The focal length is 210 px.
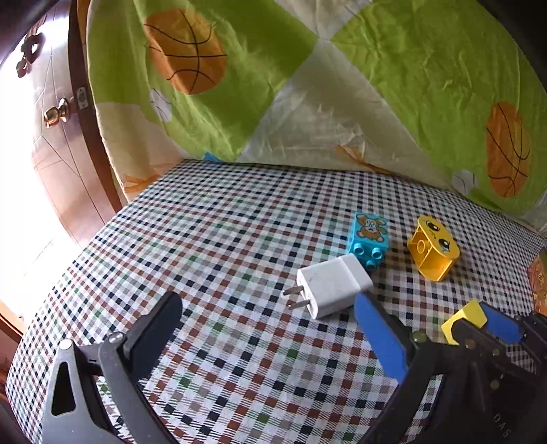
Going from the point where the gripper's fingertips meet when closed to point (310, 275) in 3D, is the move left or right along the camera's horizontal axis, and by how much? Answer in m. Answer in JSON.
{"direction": "right", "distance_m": 0.032}

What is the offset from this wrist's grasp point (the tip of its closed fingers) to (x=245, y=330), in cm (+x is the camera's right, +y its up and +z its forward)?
(-1.5, -3.4, 0.7)

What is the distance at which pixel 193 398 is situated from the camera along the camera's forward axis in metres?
0.10

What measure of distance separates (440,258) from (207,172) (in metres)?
0.33

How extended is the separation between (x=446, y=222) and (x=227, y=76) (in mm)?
360

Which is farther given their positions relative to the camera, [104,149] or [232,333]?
[104,149]

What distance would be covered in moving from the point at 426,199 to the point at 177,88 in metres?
0.40

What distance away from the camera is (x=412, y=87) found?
0.16 metres

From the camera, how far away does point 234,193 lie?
0.873 ft

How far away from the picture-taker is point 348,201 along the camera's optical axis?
0.24 metres

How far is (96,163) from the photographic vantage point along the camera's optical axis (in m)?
0.35

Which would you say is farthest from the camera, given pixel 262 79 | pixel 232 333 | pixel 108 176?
pixel 108 176

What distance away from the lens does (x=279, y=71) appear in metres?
0.21

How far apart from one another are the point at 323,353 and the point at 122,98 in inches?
19.18

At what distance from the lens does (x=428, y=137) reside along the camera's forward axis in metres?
0.20

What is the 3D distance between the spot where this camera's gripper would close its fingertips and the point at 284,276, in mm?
43

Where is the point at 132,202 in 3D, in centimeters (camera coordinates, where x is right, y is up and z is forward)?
(-20.9, 4.9, 27.4)

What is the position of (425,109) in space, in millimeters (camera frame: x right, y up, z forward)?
(204, 160, 175)

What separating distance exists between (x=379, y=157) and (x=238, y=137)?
8.20 inches

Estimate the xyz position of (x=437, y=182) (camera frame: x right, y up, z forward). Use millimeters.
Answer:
(281, 84, 253)

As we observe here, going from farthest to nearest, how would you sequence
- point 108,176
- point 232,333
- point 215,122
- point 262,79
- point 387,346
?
1. point 108,176
2. point 215,122
3. point 262,79
4. point 232,333
5. point 387,346

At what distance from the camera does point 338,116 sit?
0.777 feet

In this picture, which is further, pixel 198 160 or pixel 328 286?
pixel 198 160

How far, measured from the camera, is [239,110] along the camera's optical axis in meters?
0.25

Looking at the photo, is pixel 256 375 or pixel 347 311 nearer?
pixel 256 375

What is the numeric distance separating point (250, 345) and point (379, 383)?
9.4cm

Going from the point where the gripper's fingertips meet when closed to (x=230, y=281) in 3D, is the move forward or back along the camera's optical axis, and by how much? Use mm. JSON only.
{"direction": "forward", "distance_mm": 38}
